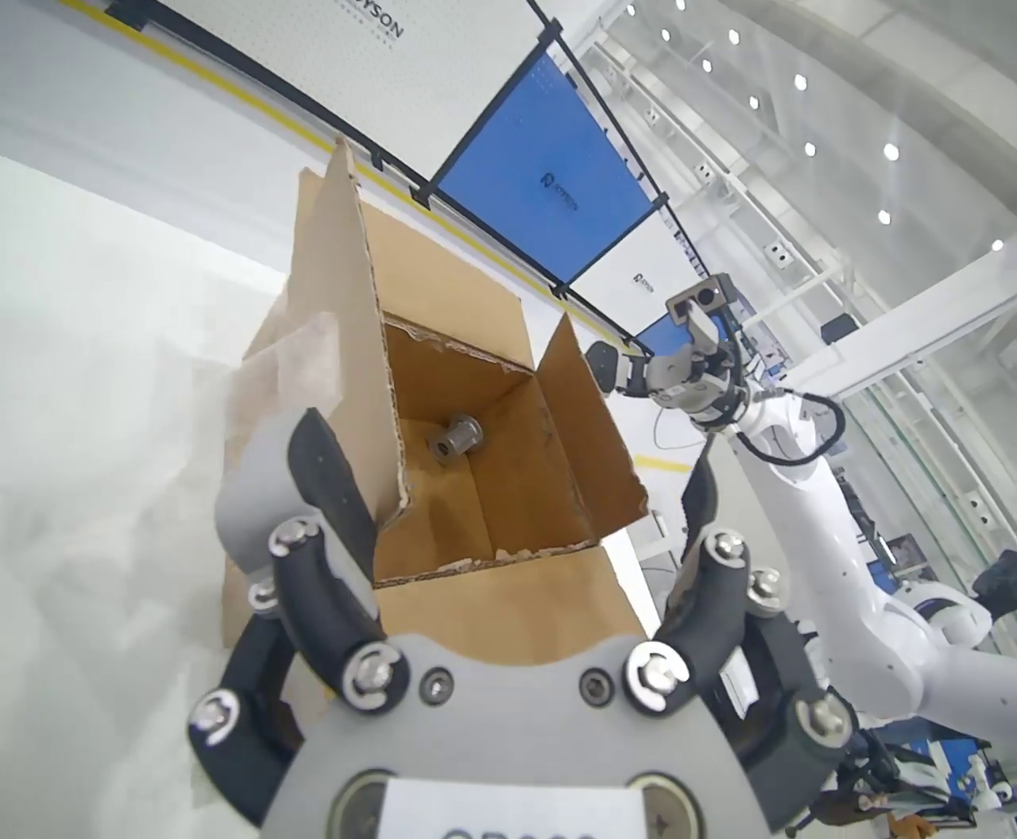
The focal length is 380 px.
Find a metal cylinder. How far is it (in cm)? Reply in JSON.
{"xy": [464, 432], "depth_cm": 48.8}
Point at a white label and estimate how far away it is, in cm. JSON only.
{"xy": [418, 808], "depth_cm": 4.4}
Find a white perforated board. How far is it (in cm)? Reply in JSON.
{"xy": [411, 74], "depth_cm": 180.5}
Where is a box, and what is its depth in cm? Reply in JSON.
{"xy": [425, 333], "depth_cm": 38.7}
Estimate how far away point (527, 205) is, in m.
2.586
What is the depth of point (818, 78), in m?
3.357
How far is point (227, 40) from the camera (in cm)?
149.9
